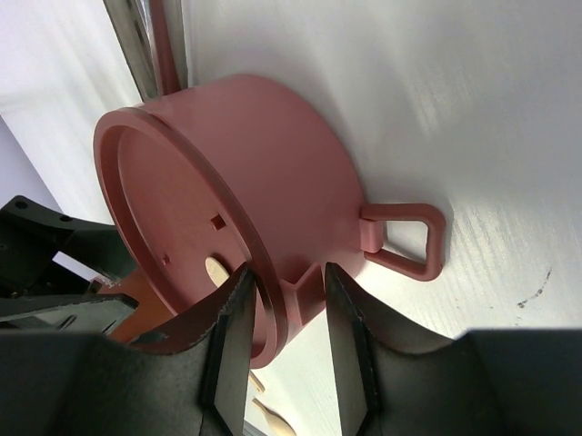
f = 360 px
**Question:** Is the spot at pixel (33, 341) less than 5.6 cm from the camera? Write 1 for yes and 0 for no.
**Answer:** 1

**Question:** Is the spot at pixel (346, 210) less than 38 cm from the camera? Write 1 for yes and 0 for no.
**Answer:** 1

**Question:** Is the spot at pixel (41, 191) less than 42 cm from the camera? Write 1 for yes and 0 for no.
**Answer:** 0

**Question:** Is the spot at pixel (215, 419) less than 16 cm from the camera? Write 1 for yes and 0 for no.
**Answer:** 1

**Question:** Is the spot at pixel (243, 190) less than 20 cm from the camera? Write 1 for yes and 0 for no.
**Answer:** 1

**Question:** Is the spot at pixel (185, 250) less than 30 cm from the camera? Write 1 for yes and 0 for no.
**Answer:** 1

